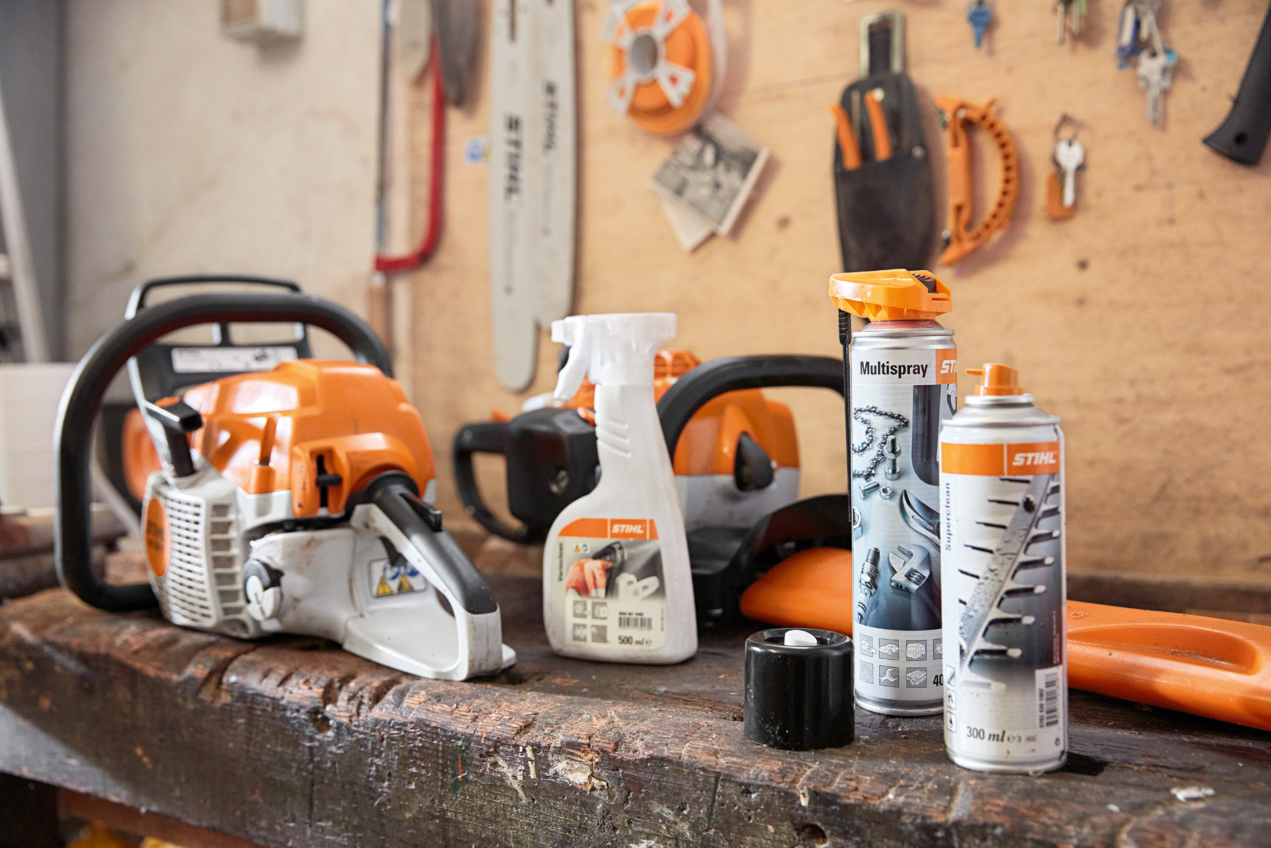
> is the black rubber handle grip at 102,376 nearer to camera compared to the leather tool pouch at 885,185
yes
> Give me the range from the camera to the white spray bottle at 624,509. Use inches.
33.4 inches
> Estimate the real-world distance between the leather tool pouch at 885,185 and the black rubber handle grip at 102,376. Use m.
0.745 meters
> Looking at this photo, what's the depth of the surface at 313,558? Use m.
0.893 meters
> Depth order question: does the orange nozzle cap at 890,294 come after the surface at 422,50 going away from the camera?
no
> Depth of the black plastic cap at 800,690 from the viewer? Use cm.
67.1 centimeters
